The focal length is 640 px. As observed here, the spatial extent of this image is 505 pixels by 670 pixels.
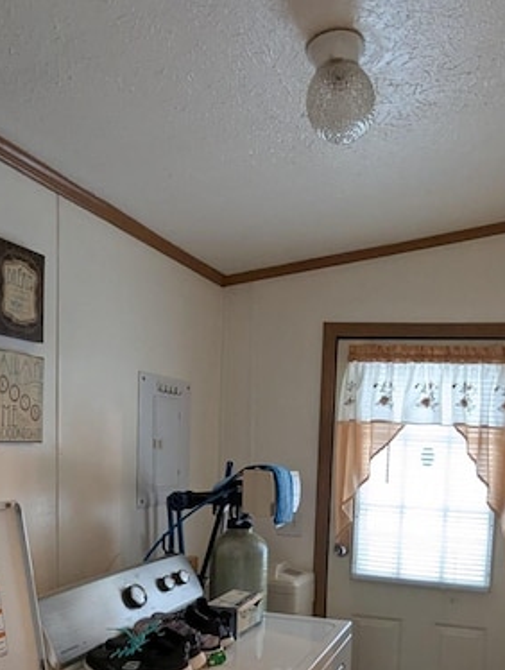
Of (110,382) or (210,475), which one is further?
(210,475)

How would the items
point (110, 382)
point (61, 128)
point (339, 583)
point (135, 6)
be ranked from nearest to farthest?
point (135, 6), point (61, 128), point (110, 382), point (339, 583)

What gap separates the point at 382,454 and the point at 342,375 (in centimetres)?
39

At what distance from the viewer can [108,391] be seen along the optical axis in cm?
225

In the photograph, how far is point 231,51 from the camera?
1570 millimetres

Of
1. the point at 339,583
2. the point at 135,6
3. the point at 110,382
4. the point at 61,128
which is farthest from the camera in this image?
the point at 339,583

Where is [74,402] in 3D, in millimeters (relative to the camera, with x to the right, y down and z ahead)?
(-542, 234, 2079)

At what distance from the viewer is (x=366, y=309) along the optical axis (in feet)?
9.42

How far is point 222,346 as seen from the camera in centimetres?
308

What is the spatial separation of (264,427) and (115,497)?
90 cm

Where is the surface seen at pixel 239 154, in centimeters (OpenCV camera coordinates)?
(-2, -47, 202)

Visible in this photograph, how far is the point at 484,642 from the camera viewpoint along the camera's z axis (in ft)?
7.98

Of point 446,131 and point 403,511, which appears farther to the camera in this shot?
point 403,511

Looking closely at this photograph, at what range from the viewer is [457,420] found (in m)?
2.60

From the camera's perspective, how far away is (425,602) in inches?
101

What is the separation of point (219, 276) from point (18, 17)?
1.68 meters

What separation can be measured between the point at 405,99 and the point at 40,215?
1.05 metres

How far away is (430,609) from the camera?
2543 millimetres

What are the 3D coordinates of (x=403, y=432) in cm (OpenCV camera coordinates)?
(66, 43, 269)

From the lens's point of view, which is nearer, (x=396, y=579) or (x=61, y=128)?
(x=61, y=128)

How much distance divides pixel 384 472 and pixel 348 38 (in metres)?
1.73

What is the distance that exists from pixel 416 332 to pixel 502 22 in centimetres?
144

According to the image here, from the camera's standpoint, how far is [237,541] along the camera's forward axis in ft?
6.79
